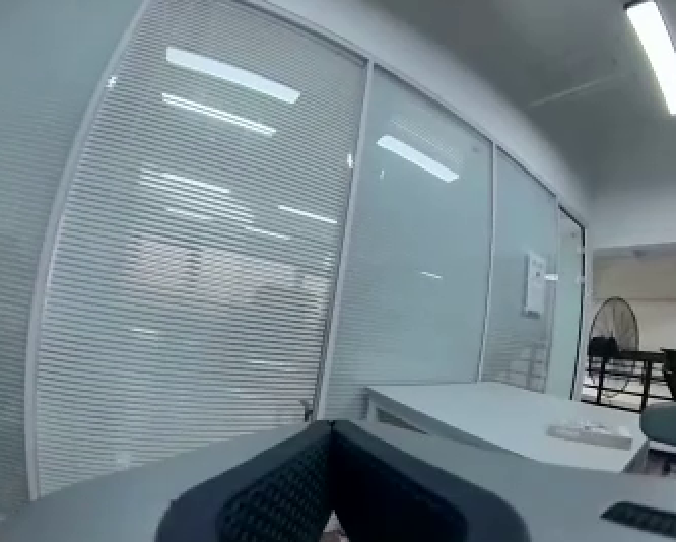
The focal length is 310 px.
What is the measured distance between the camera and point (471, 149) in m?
1.60

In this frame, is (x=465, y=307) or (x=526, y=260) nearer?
(x=465, y=307)

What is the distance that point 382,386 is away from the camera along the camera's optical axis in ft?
4.06

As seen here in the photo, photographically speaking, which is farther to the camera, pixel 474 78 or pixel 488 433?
pixel 474 78

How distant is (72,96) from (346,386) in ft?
4.63

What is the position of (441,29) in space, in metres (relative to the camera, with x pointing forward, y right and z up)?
(1.576, 0.649, 1.513)

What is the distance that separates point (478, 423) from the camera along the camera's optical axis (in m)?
0.88

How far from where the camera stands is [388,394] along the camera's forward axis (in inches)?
44.69

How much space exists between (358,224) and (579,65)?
231.0cm

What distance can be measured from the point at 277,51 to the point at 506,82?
174.3 cm

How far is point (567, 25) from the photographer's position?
146.5 centimetres

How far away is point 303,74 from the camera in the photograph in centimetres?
112.7

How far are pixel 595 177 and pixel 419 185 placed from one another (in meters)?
2.66

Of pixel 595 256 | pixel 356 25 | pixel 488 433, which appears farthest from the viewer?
pixel 595 256

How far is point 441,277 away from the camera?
1434 mm

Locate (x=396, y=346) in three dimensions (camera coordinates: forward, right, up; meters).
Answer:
(1.291, 0.255, -0.325)

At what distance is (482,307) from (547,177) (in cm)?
134.5

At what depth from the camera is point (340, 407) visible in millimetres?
1151

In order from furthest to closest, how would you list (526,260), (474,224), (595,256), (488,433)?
(595,256) → (526,260) → (474,224) → (488,433)

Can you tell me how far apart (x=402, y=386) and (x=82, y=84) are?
5.422 ft

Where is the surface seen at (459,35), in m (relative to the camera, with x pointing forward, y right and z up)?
(1.657, 0.805, 1.556)

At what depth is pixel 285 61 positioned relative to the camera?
42.84 inches

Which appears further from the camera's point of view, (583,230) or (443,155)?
(583,230)
